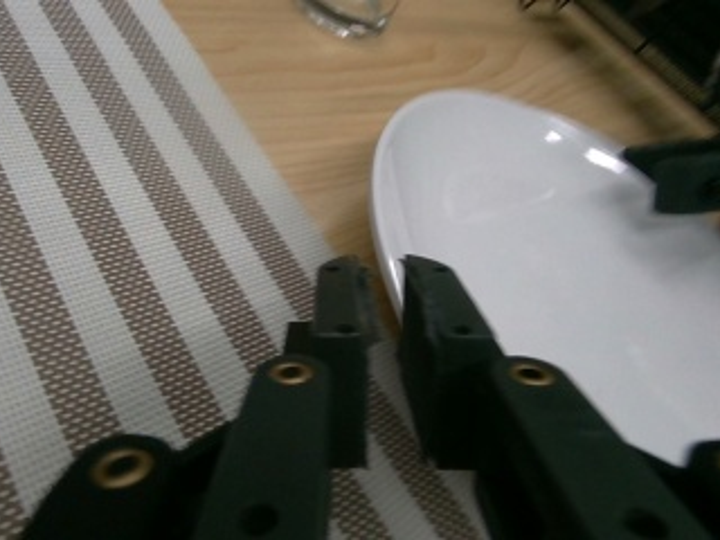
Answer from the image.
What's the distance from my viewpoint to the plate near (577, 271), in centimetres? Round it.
22 cm.
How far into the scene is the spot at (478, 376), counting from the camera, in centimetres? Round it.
8 cm.
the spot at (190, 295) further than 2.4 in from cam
Yes.
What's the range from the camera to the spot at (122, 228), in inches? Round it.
6 in.
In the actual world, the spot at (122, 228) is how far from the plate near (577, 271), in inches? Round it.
7 in.
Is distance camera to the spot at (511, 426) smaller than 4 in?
Yes.
